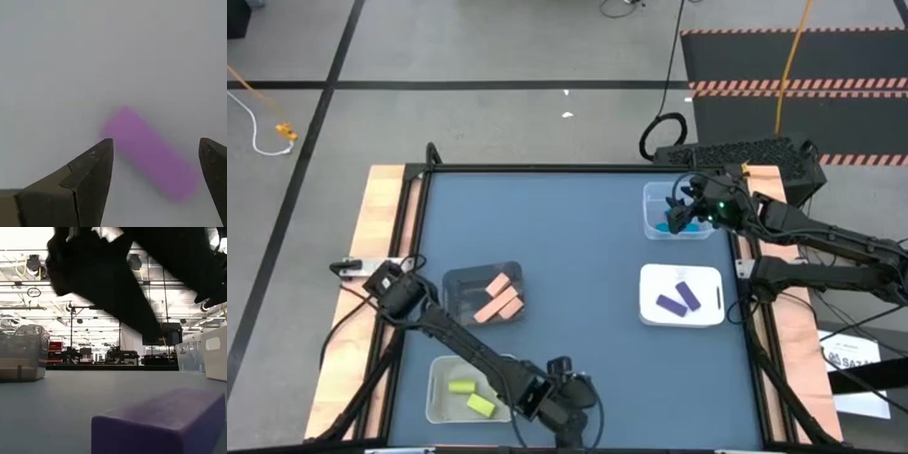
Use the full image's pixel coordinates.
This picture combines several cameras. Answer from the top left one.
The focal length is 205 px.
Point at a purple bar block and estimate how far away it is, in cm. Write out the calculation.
Position in the image: (148, 154)
Edge pixels: (112, 117), (190, 193)
Apparent size = √((190 − 112)² + (193 − 117)²) = 109 px
Physical size ≈ 7.7 cm
Depth = focal length × physical size ÷ apparent size = 205 × 7.7 ÷ 109 = 14.5 cm
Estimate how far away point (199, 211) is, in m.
0.143
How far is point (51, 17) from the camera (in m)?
0.155
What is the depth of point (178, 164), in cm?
14.7
